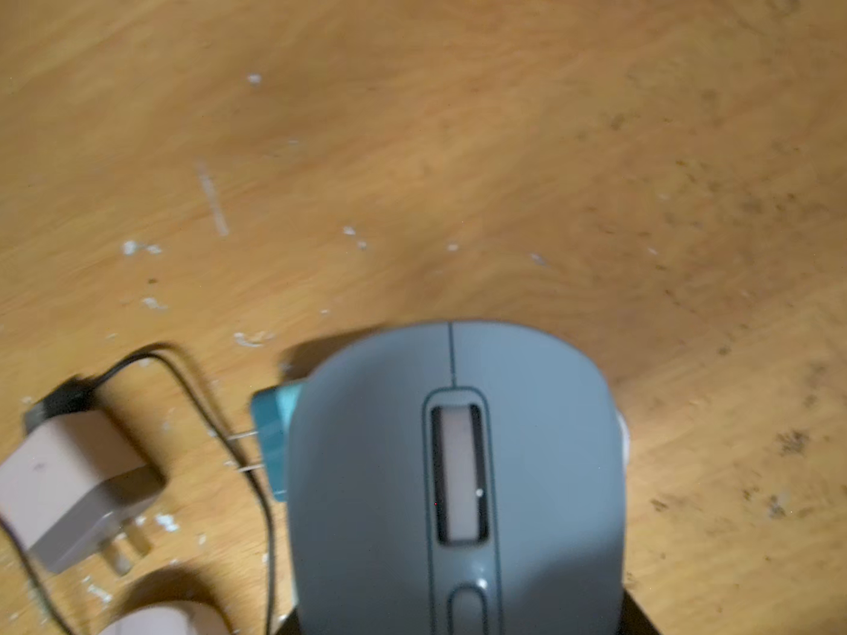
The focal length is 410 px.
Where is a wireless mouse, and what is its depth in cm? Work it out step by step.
Location: (501, 574)
Opposite edges: (288, 521), (624, 523)
Size in pixels = √((624 - 288)² + (523 - 521)²) = 336 px
Physical size ≈ 5.4 cm
Distance = focal length · physical size / size in pixels = 410 · 5.4 / 336 = 6.6 cm
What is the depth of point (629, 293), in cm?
16.7
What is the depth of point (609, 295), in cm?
16.7
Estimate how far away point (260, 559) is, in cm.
17.7
